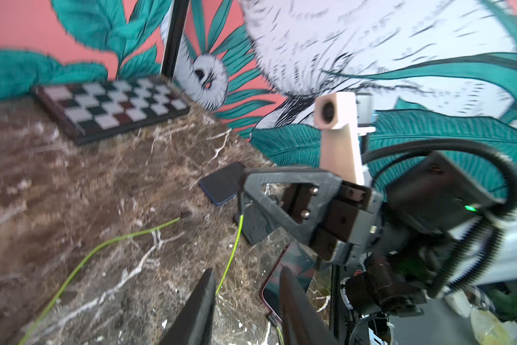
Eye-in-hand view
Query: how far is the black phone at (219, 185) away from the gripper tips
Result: 36.1 cm
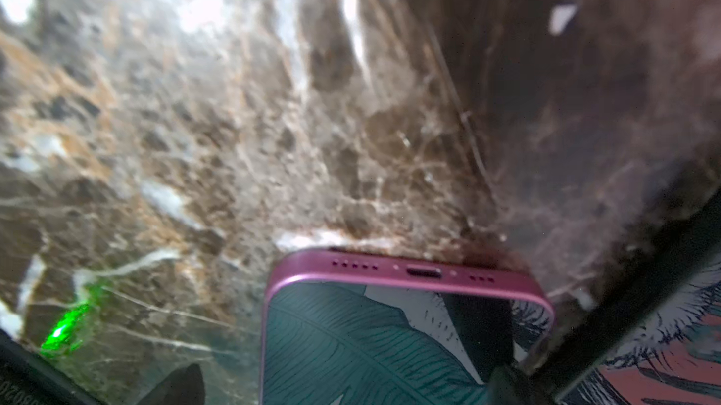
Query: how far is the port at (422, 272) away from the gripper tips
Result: 4.2 cm
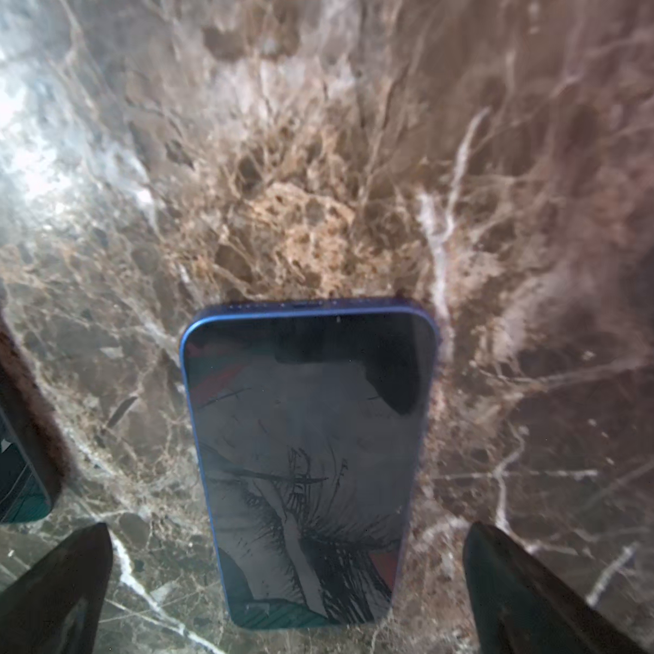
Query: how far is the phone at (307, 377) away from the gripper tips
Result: 4.2 cm
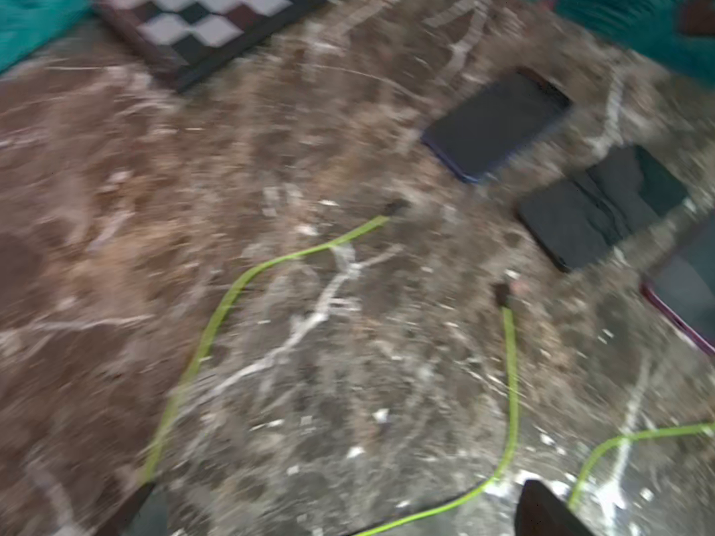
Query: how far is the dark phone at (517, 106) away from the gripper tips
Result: 42.1 cm
